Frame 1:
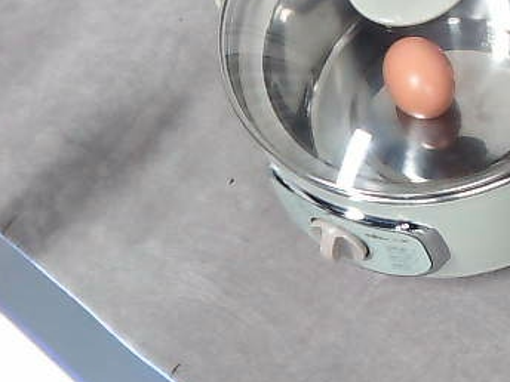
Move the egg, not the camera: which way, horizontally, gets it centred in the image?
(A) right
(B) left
B
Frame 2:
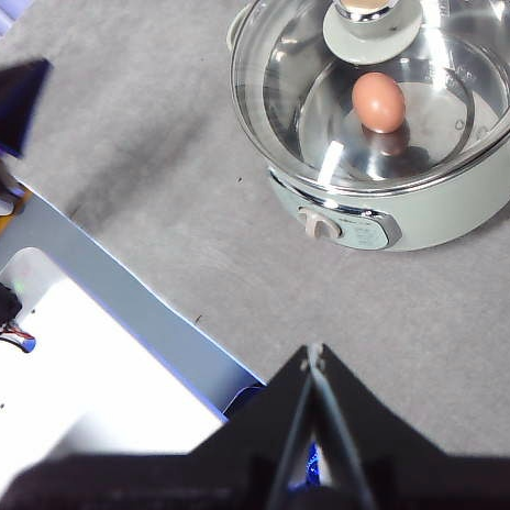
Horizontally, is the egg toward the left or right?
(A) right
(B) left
A
